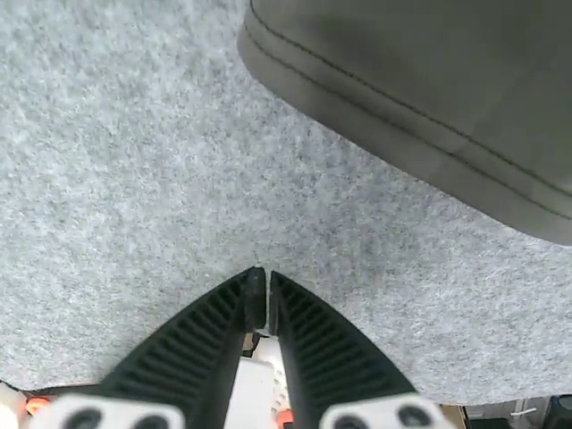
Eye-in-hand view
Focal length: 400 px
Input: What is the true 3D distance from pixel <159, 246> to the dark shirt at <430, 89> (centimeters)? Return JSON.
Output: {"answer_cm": 15.7}
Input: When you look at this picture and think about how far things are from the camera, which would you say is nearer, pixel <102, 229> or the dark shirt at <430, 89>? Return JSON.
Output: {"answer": "dark shirt at <430, 89>"}
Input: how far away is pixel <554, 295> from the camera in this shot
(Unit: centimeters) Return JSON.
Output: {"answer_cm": 22.0}
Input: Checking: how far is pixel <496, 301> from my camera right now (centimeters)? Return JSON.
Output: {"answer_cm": 22.4}
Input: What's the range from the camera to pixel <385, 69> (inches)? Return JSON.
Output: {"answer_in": 4.7}
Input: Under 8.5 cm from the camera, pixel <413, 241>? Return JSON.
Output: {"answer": false}
